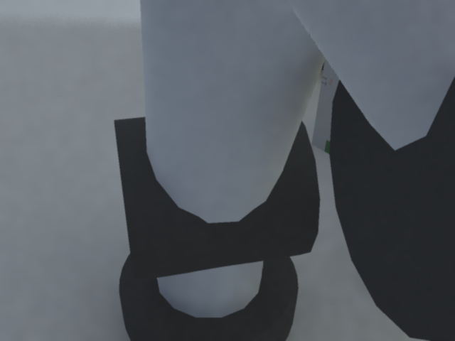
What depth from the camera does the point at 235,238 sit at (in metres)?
0.29

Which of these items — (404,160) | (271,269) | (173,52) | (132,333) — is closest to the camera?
(404,160)

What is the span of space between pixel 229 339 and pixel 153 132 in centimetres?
15.8

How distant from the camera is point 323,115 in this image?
524 millimetres

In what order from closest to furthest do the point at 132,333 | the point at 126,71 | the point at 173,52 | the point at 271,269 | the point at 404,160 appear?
the point at 404,160 → the point at 173,52 → the point at 132,333 → the point at 271,269 → the point at 126,71

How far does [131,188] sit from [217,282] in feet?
0.30

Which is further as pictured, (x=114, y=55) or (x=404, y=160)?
(x=114, y=55)

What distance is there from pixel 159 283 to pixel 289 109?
0.19 meters

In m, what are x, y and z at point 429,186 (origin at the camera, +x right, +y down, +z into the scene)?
(0.054, 0.004, 0.143)

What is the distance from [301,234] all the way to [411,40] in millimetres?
182

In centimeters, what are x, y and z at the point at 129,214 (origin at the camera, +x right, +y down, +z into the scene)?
(-4.9, 2.2, 26.8)

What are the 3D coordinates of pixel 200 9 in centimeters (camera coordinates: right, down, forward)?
(-0.8, -4.8, 15.8)

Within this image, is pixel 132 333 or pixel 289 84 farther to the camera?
pixel 132 333

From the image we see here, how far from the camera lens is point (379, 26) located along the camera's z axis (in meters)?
0.13

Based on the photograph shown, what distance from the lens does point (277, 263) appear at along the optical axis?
0.38 metres

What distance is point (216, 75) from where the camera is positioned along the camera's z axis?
0.593 feet

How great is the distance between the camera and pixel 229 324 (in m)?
0.34

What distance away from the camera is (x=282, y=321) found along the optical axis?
0.35 m

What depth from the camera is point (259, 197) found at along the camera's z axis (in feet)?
0.89

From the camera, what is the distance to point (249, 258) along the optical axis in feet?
0.99

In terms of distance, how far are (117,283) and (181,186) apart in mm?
184

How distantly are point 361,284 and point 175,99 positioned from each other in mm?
270

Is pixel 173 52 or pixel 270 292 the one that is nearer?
pixel 173 52
